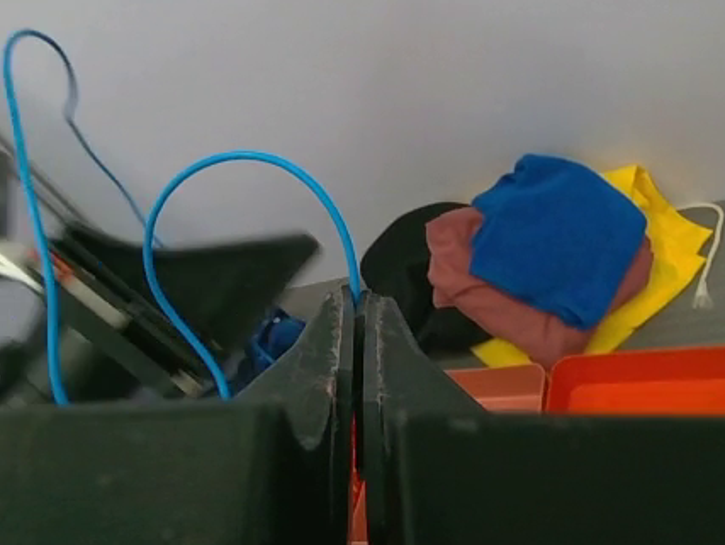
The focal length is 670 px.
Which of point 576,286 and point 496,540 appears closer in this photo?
point 496,540

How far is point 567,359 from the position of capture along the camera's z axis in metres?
0.68

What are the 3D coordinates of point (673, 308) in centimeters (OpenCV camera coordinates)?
(33.7, 3.8, 71.5)

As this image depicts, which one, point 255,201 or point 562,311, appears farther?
point 255,201

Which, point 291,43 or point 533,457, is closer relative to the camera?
point 533,457

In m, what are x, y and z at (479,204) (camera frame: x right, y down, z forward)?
(0.134, -0.078, 0.756)

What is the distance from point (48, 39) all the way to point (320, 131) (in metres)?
0.34

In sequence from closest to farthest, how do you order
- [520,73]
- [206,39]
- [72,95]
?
[520,73]
[206,39]
[72,95]

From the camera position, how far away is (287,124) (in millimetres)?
824

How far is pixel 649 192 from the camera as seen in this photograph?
0.76 meters

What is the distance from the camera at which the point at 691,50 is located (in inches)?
25.36

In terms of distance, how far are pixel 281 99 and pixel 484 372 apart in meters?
0.40

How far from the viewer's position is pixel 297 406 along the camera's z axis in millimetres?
85

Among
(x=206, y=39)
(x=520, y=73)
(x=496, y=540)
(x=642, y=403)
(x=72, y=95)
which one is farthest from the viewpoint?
(x=72, y=95)

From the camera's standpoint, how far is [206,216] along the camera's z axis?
99.1 cm

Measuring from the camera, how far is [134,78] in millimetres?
820

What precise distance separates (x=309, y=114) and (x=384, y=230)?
20.0 centimetres

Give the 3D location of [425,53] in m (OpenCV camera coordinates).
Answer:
(0.068, -0.239, 0.710)

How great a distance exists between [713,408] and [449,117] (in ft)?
1.35

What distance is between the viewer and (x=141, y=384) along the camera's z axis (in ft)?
0.98

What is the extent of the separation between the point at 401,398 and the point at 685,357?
622 millimetres

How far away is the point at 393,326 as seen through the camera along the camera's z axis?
0.393ft

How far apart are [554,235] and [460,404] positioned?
0.63 m
